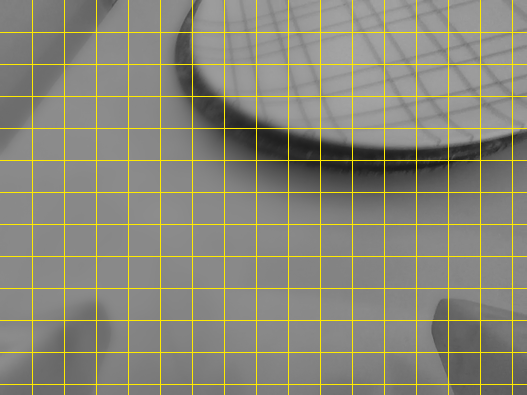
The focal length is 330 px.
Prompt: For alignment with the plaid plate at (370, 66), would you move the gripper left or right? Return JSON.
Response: {"estimate": "right"}

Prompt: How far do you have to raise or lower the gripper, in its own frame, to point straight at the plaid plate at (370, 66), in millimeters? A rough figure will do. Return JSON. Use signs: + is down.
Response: {"down_mm": -60}

